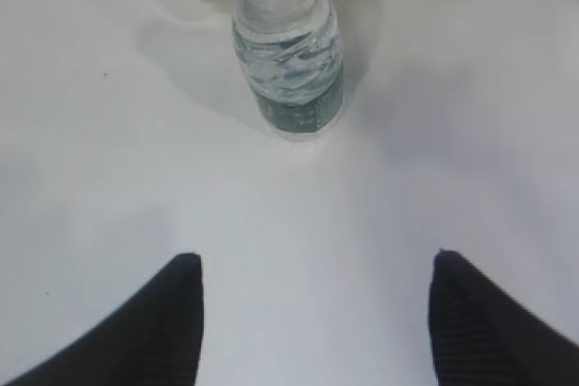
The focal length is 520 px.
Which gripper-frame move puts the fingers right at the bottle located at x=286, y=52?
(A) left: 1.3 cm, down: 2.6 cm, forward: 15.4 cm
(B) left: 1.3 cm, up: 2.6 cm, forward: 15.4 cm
(B) left: 1.3 cm, up: 2.6 cm, forward: 15.4 cm
